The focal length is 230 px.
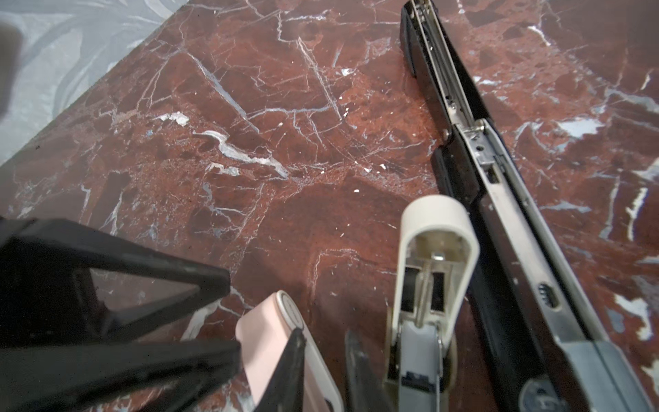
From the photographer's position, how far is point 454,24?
0.213m

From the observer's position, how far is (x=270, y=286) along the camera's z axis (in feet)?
0.484

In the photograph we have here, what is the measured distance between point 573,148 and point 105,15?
0.614 metres

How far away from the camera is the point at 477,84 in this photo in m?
0.177

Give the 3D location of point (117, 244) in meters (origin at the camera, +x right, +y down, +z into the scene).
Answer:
(-0.091, 0.016, 0.104)

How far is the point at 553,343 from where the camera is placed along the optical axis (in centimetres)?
8.1

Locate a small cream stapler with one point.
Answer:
[433, 256]

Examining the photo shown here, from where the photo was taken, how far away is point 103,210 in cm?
21.8

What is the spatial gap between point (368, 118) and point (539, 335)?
15.8 cm

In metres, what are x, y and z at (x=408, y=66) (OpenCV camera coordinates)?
(0.076, -0.114, 0.200)

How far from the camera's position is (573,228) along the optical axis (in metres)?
0.122

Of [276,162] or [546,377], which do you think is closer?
[546,377]

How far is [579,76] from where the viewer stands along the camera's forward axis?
6.29 inches

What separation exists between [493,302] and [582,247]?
5.7 centimetres

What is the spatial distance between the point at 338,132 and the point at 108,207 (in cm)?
22.3

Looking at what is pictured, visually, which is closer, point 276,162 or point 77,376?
point 77,376

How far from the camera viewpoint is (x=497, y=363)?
101mm
